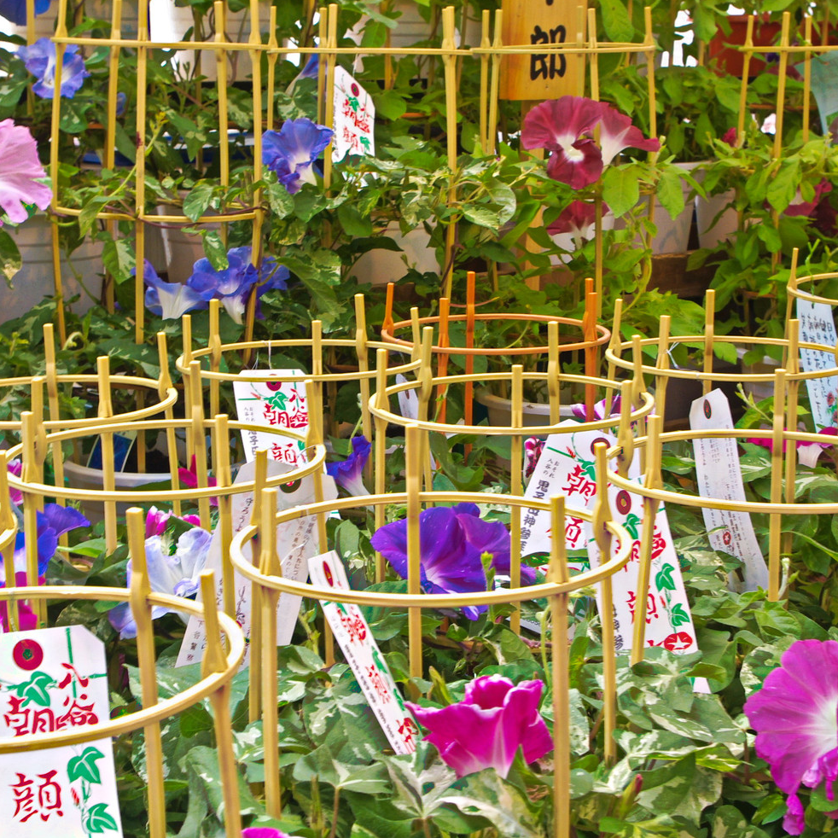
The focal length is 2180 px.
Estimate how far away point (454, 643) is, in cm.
137.4
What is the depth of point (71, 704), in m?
1.061
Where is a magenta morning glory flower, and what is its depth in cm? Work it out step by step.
Pixel: (807, 718)
Endpoints: (788, 830), (823, 641)
Apparent size = √((823 - 788)² + (830 - 641)²) = 192 px
Actual size ≈ 10.7 cm
Distance from the camera = focal length · actual size / apparent size = 2180 · 10.7 / 192 = 121.5 cm
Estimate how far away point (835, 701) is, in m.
1.204
